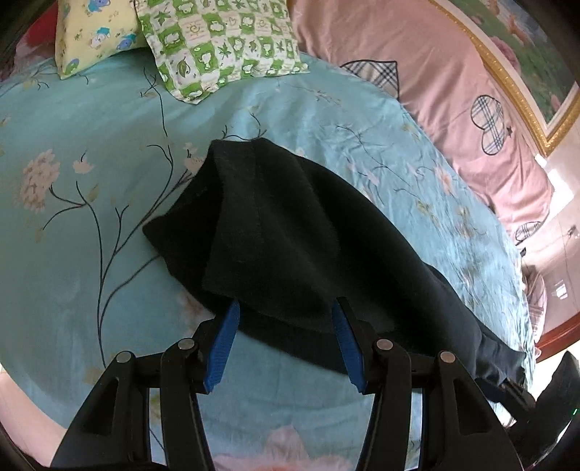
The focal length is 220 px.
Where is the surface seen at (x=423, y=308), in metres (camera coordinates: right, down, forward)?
(0.109, 0.050, 0.146)

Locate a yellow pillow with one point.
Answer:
(90, 32)

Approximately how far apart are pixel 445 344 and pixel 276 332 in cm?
15.0

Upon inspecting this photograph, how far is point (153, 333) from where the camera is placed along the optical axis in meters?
0.108

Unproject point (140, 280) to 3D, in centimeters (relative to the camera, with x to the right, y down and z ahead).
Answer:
(-9.1, 2.4, 11.9)

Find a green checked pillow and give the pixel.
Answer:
(221, 43)

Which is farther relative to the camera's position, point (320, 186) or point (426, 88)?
point (426, 88)

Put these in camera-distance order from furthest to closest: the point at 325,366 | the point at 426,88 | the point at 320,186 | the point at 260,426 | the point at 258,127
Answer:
the point at 426,88
the point at 258,127
the point at 320,186
the point at 325,366
the point at 260,426

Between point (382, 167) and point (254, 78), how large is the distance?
273 mm

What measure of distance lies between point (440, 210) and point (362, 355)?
1.409 feet

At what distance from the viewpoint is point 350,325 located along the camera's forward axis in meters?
0.089

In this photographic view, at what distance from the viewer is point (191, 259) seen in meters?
0.132

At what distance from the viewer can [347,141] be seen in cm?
32.0

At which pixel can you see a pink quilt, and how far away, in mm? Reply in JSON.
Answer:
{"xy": [435, 90], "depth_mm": 377}

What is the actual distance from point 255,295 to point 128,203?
0.119 meters

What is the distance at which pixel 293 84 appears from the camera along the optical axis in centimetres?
35.9

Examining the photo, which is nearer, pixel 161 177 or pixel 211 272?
pixel 211 272

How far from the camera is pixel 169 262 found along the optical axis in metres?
0.130

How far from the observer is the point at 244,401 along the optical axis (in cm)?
11.0

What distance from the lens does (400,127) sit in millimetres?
443

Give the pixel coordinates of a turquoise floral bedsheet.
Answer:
(90, 253)
